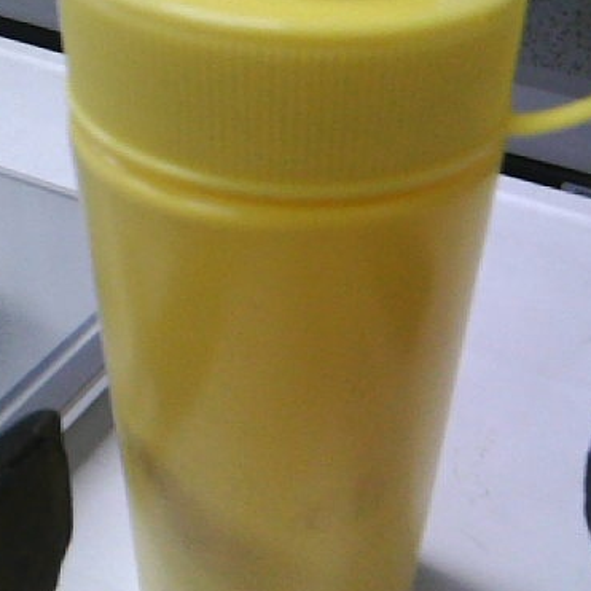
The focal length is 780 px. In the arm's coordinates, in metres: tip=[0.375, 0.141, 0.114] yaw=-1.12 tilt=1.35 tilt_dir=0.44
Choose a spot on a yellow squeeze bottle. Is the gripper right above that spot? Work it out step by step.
Yellow squeeze bottle: pixel (285, 303)
Going straight down, the gripper lands at: (348, 467)
Offset right in the image: about -0.009 m
Offset up in the image: about -0.001 m
Image right, in the arm's axes = (cos(yaw), sin(yaw)) = (cos(-1.12), sin(-1.12)) = (0.436, -0.900)
Image up, in the arm's axes = (-sin(yaw), cos(yaw)) = (0.900, 0.436)
Move = offset right * image right + offset up * image up = -0.009 * (0.436, -0.900) + (-0.001) * (0.900, 0.436) = (-0.005, 0.008) m
New position = tip + move = (0.375, 0.141) + (-0.005, 0.008) = (0.370, 0.149) m
Distance to move = sqrt((-0.005)^2 + 0.008^2) = 0.009 m
Lined up (within 0.02 m)? 0.009 < 0.02, so yes
